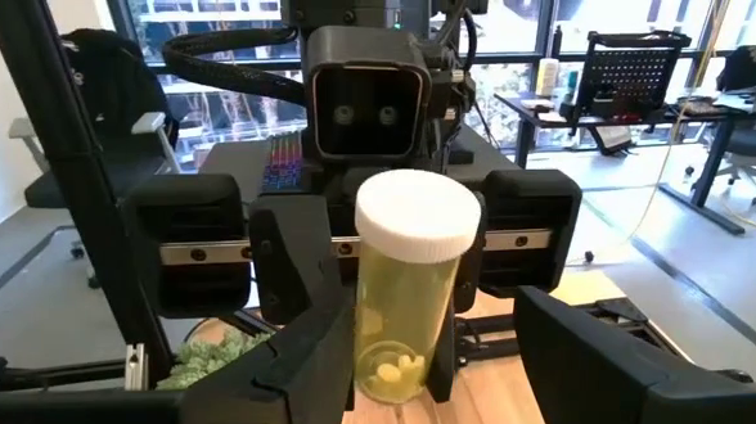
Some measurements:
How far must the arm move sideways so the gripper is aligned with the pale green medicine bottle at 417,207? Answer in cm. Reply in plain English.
The left/right displacement of the pale green medicine bottle at 417,207 relative to the tool tip is 0.7 centimeters to the left.
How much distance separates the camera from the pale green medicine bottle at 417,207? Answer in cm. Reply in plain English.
Relative to the camera, the pale green medicine bottle at 417,207 sits at a depth of 9.3 centimeters.
